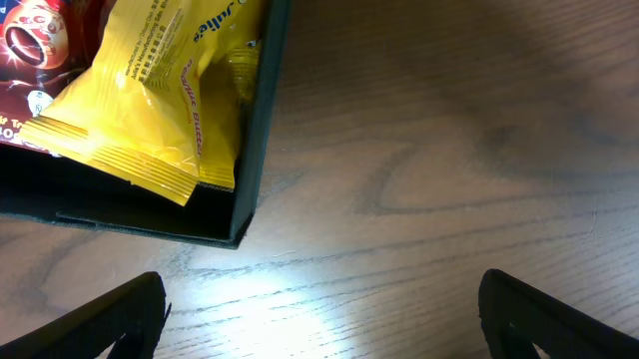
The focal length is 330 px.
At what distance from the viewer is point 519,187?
0.24 meters

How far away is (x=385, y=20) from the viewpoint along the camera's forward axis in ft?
0.75

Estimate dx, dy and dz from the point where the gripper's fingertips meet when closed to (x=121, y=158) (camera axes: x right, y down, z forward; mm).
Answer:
(-80, -43, 38)

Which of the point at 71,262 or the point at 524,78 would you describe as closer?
the point at 71,262

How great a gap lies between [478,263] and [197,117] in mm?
225

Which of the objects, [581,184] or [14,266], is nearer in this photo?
[14,266]

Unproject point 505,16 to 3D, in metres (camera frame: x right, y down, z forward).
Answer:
(0.140, -0.120, 0.237)

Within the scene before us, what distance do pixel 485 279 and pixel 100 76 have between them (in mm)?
142

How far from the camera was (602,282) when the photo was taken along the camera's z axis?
10.10 inches

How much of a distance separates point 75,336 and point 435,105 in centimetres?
23.4

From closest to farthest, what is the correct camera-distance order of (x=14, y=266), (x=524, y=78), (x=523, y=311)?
(x=523, y=311) → (x=14, y=266) → (x=524, y=78)

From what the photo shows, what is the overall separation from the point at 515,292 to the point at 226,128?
5.12 inches

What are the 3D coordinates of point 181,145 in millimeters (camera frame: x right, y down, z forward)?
(-55, -13, 132)

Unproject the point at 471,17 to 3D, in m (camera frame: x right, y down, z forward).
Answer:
(0.113, -0.117, 0.234)

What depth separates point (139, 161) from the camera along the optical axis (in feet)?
0.44

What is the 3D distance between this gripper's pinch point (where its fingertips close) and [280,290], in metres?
0.15

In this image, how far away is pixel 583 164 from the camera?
24.9 cm

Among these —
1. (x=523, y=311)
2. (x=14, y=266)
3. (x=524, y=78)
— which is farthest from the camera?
(x=524, y=78)

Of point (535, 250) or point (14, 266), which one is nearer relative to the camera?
point (14, 266)

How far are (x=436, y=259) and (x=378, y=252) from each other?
45mm

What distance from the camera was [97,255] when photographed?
21.7cm

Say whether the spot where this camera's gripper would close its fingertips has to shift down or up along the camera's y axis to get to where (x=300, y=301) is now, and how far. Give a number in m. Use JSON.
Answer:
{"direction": "down", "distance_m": 0.054}

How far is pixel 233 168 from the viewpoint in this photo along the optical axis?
159 mm

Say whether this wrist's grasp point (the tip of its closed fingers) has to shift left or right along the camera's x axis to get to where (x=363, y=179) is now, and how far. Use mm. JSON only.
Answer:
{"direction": "right", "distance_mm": 34}

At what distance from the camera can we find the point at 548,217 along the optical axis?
249 mm

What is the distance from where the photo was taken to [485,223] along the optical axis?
0.24 meters

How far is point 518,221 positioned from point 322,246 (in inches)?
5.98
